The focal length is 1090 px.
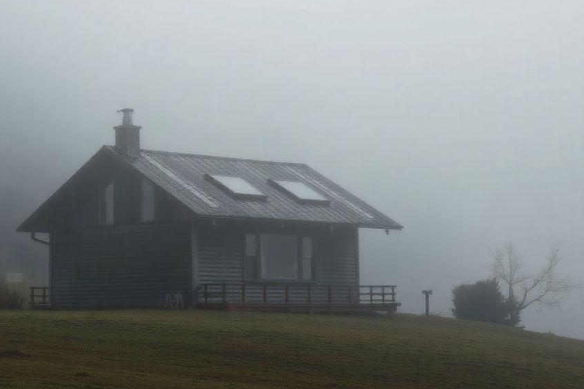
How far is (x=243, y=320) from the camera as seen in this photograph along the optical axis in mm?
33808

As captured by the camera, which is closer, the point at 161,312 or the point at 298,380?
the point at 298,380

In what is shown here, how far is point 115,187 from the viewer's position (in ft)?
140

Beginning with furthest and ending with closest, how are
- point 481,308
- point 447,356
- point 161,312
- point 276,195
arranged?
point 481,308, point 276,195, point 161,312, point 447,356

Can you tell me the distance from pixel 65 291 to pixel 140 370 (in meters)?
22.4

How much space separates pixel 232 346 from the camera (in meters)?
27.2

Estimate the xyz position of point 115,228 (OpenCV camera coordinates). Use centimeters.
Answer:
(-686, 132, 4231)

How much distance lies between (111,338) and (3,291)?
55.6 feet

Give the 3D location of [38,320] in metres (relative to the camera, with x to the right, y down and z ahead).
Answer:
(-7.19, 3.58, 30.82)

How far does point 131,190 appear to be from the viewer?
137ft

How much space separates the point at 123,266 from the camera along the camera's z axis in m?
41.9

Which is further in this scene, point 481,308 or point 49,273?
point 481,308

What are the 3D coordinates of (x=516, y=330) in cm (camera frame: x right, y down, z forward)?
(919, 557, 4503)

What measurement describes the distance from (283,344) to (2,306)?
710 inches

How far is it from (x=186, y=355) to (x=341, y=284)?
1943cm

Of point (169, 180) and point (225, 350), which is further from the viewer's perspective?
point (169, 180)

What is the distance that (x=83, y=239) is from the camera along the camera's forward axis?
143ft

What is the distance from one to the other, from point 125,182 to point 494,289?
22472 mm

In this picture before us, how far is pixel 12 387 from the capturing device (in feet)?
59.4

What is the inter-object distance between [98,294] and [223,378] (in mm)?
21028

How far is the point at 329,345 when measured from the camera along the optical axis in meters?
28.7

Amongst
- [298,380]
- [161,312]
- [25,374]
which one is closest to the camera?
[25,374]

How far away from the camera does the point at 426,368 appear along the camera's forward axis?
2694 centimetres
